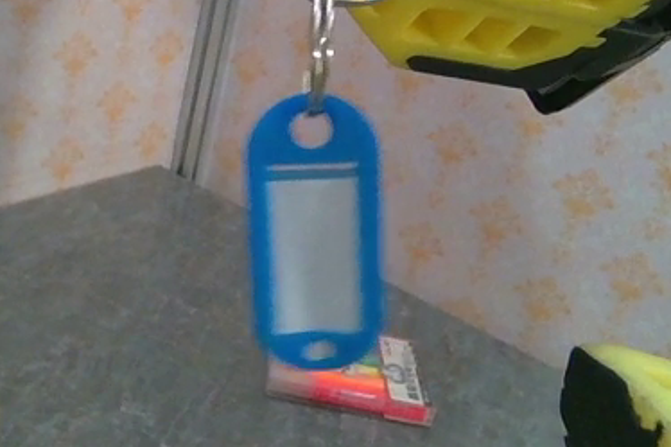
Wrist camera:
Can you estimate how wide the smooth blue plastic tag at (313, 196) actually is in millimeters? 21 mm
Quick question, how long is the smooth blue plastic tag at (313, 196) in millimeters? 36 mm
